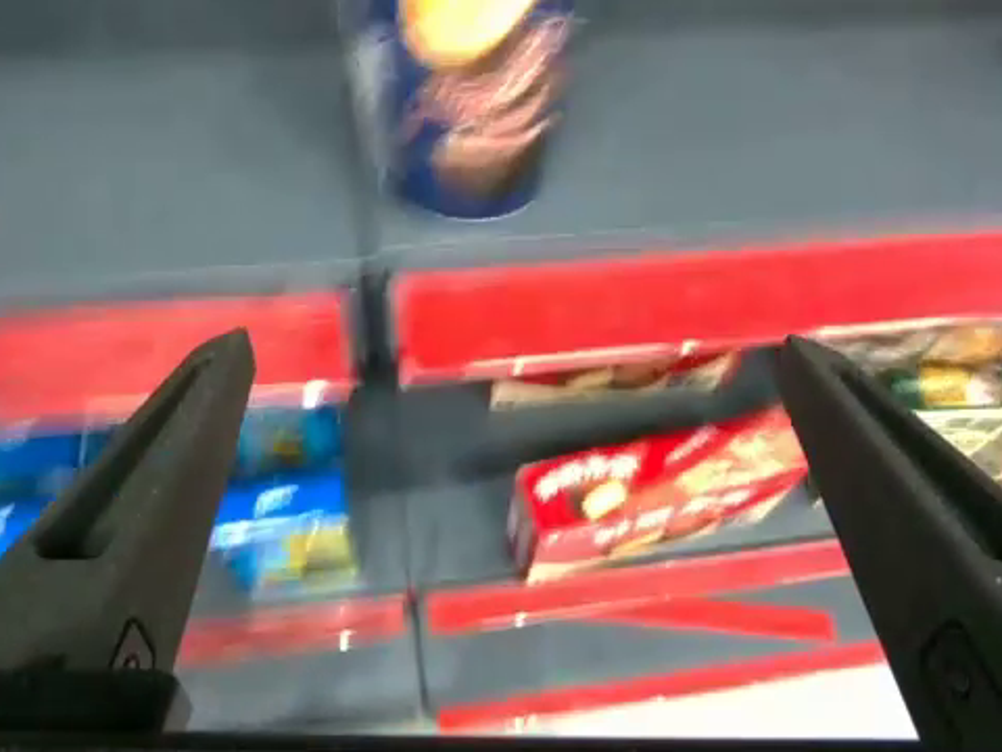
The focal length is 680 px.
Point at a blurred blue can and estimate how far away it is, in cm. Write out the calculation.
Pixel: (464, 105)
Edges: (358, 109), (552, 109)
Apparent size = 552 - 358 = 194 px
Real size ~ 6.5 cm
Depth = focal length * real size / apparent size = 680 * 6.5 / 194 = 22.8 cm
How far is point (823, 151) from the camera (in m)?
0.275
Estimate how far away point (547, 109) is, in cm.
22.5
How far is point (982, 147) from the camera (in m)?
0.278
